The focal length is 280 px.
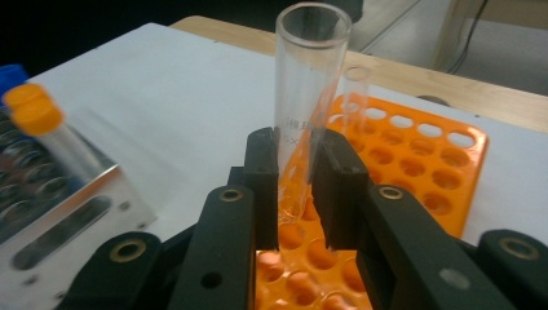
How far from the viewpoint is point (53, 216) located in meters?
0.178

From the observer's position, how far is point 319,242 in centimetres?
17.0

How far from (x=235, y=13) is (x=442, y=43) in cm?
97.8

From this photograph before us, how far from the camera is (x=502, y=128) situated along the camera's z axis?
0.920 feet

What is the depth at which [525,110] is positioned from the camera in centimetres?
32.0

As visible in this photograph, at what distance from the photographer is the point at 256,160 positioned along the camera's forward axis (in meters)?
0.084

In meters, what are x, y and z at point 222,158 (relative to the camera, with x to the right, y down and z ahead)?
(-0.053, 0.004, 0.293)

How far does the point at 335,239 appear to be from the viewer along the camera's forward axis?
8.4 centimetres

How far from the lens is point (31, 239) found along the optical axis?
0.567 feet

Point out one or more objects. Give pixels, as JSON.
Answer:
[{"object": "clear open glass test tube", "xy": [309, 102]}]

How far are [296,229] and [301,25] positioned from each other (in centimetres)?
13.4

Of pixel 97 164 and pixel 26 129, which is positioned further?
pixel 97 164

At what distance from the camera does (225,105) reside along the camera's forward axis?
1.167 ft

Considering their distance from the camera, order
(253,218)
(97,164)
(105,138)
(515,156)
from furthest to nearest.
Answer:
(105,138)
(515,156)
(97,164)
(253,218)

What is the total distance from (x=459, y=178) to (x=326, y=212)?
0.149 meters

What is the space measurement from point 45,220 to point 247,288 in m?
0.189

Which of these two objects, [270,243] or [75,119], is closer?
[270,243]

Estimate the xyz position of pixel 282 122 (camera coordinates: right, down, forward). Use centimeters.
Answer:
(0.2, -0.9, 7.8)
